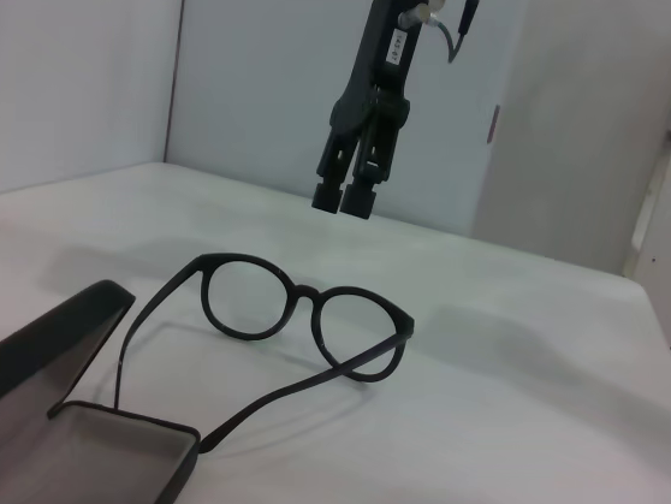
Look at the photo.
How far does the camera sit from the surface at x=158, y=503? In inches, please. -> Its depth is about 11.7 in.
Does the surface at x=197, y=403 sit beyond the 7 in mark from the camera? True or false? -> true
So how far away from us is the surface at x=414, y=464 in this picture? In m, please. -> 0.373 m from the camera.
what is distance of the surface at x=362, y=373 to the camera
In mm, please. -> Depth: 460 mm.
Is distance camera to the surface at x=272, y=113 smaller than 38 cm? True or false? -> false
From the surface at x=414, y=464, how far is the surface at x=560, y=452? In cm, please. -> Just about 9.5 cm.
